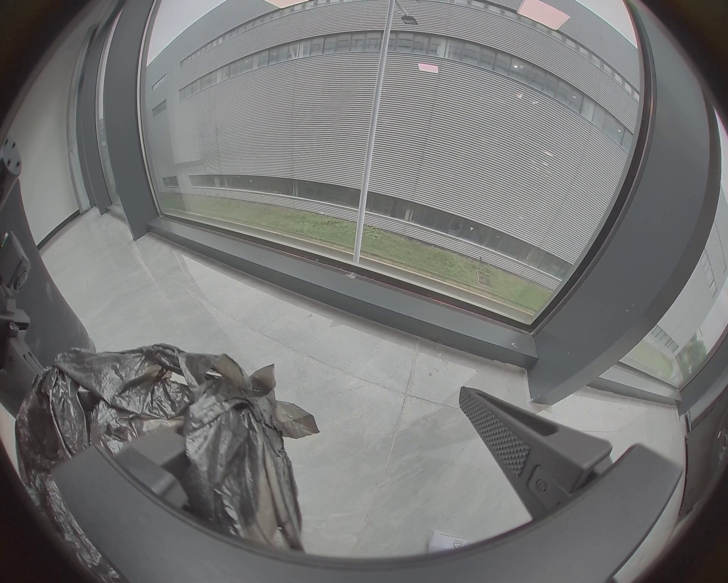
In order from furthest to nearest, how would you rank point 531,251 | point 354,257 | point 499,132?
point 354,257 → point 531,251 → point 499,132

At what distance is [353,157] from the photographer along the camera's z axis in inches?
11.55

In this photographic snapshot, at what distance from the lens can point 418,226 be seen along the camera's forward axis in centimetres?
33.4

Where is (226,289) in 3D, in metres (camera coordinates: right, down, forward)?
(-0.312, -0.006, 0.395)

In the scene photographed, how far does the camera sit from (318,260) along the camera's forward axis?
430 millimetres

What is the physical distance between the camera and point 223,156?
0.35 m

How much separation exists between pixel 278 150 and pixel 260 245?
0.767 ft

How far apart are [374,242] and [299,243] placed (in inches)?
7.20

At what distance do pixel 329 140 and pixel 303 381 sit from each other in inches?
15.81

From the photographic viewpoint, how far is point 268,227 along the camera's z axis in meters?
0.44

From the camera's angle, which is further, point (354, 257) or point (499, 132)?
point (354, 257)

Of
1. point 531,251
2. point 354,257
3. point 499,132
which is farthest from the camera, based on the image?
point 354,257

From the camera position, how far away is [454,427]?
254 mm

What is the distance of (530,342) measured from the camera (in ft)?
1.07

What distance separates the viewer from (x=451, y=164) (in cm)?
25.2

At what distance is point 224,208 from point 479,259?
64.0 cm

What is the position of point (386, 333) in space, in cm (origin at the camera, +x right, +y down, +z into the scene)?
(4.4, 7.9, 36.7)

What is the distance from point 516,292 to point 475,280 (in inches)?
3.76

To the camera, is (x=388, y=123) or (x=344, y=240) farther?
(x=344, y=240)

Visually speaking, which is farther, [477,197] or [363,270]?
[363,270]

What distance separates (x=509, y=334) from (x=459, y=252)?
0.20m

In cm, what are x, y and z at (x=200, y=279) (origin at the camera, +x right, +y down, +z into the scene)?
(-40.8, -3.1, 40.5)

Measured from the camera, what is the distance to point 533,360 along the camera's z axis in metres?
0.31
